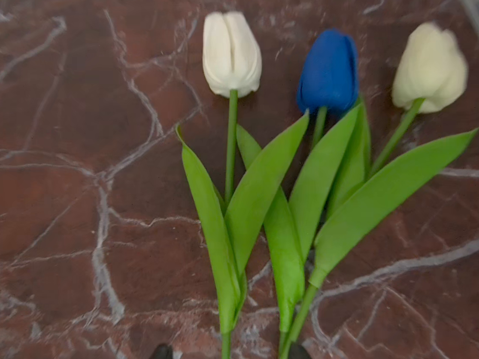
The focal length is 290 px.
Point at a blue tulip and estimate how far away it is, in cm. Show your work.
Position in the image: (329, 82)
Edges: (326, 108), (332, 29)
Apparent size = √((332 − 326)² + (108 − 29)²) = 79 px
Actual size ≈ 4.3 cm
Depth = focal length × actual size ÷ apparent size = 290 × 4.3 ÷ 79 = 15.8 cm
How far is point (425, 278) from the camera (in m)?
0.170
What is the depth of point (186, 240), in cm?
17.6
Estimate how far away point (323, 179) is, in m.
0.160
